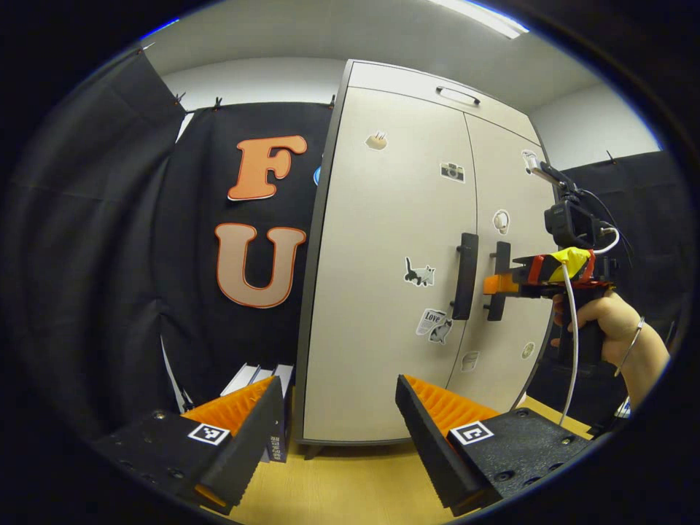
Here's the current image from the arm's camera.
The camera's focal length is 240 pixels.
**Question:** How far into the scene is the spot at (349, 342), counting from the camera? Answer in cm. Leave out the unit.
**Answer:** 33.8

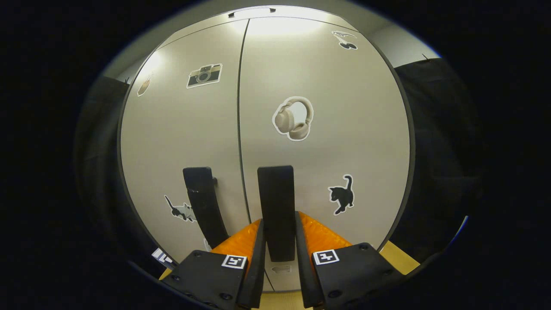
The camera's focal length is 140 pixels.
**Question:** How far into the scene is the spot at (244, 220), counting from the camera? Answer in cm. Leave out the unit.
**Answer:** 15.8

